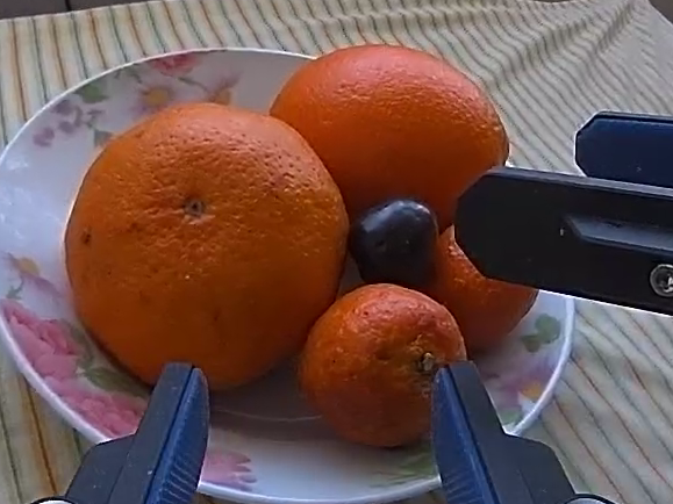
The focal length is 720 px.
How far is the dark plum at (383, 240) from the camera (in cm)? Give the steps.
Real span ~ 2.3 cm
Endpoints: (350, 237), (435, 247)
Apparent span = sqrt((435 - 350)**2 + (247 - 237)**2) = 86 px
Distance = focal length * real span / apparent span = 720 * 2.3 / 86 = 19.3 cm
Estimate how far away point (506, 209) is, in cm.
11.4
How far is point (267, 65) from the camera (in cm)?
27.0
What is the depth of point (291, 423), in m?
0.180
